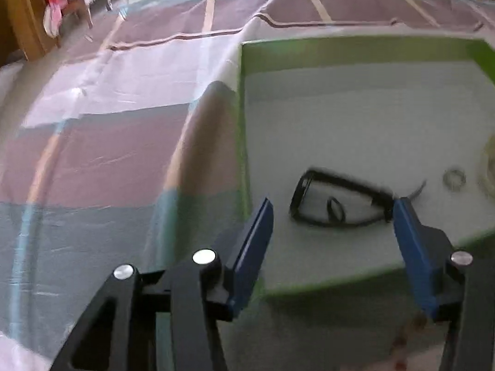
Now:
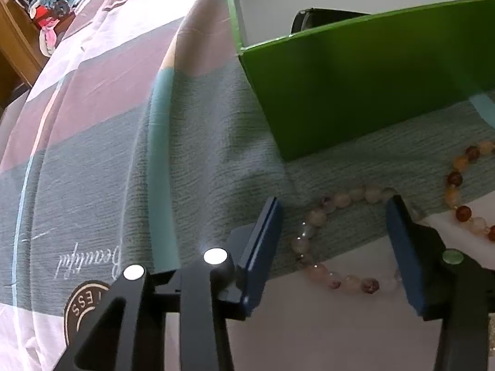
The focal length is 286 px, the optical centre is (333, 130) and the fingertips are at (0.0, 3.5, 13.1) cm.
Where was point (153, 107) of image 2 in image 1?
[162, 232]
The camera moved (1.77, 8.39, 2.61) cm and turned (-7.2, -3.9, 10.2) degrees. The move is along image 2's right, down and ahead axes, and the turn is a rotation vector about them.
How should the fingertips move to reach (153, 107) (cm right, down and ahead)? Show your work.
Match in image 1: (162, 232)
Lens distortion: too large to triangulate
Depth by eye: about 15.4 cm
Right of the camera: about -11.3 cm
Down from the camera: about -1.4 cm
From the fingertips = (right, down, depth) - fingertips = (-11.3, -1.4, 15.4) - (0.0, 3.5, 13.1) = (-11.3, -4.9, 2.3) cm
Is that point where the fingertips would close? no
